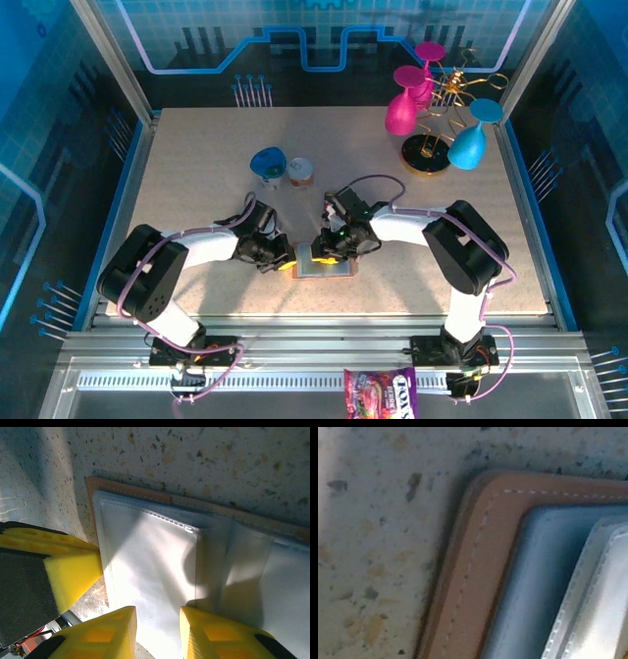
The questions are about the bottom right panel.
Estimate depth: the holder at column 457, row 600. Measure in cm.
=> Roughly 7.8 cm.
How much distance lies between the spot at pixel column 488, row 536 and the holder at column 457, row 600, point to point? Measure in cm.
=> Roughly 1.2 cm.
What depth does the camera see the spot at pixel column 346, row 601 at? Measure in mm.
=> Roughly 66 mm.
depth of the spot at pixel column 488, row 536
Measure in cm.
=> Roughly 7.6 cm.
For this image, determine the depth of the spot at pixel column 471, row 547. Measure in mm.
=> Roughly 75 mm.
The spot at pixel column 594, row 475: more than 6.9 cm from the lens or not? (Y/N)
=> Y.
